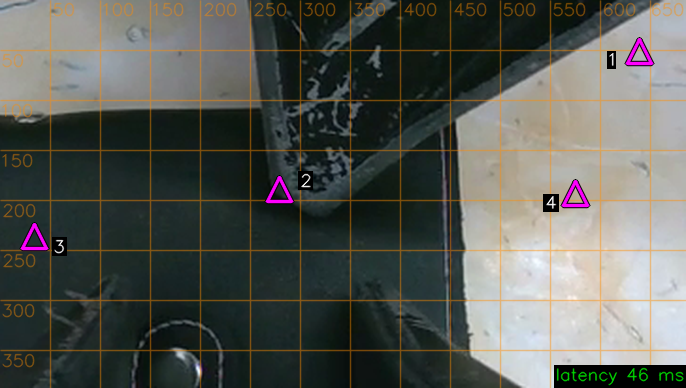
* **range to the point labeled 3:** 14.8 centimeters
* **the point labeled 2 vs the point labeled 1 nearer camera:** The point labeled 2
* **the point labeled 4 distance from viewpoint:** 18.0 centimeters
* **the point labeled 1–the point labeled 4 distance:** 3.8 centimeters
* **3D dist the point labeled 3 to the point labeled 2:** 4.7 centimeters
